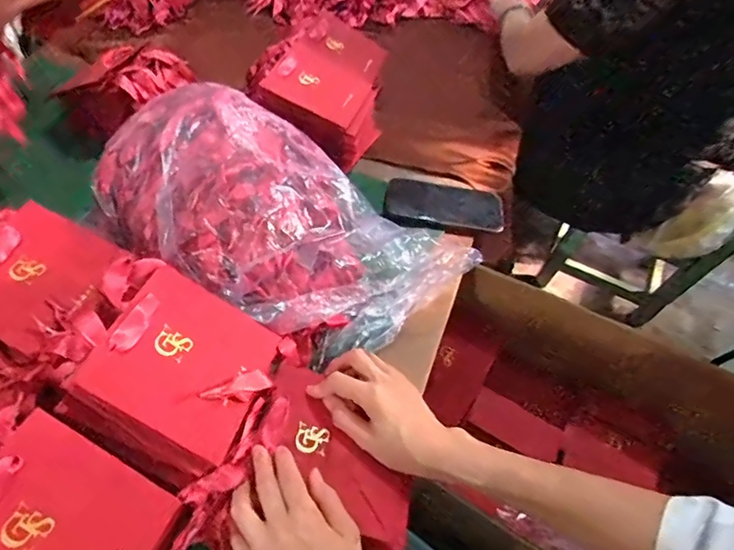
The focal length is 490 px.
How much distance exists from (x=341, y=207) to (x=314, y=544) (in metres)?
0.325

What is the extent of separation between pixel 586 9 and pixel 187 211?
710 mm

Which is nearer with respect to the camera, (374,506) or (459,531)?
(374,506)

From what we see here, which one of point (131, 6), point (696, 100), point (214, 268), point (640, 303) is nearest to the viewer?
point (214, 268)

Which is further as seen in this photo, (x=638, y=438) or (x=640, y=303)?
(x=640, y=303)

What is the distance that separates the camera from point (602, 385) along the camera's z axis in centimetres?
78.3

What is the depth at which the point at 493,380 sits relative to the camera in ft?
2.717

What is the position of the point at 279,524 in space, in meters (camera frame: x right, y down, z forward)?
(-0.071, 0.197, 0.384)

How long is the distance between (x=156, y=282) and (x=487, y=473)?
1.126ft

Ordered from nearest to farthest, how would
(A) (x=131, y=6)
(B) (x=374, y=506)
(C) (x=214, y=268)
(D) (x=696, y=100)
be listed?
(B) (x=374, y=506), (C) (x=214, y=268), (D) (x=696, y=100), (A) (x=131, y=6)

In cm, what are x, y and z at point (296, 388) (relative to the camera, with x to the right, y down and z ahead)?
(-7.4, 11.6, 49.3)

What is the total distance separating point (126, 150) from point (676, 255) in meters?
1.008

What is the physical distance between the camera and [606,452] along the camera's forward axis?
78.5cm

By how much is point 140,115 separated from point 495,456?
57.7cm

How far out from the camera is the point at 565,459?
0.803 m

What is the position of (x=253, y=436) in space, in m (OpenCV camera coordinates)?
(-0.108, 0.152, 0.452)

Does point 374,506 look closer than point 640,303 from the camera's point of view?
Yes

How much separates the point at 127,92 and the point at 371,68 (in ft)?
1.298

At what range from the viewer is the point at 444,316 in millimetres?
622

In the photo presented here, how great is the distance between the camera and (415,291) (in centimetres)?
58.6

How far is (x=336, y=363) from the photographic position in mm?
502

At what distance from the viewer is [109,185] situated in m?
0.586

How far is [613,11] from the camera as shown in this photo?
784 millimetres
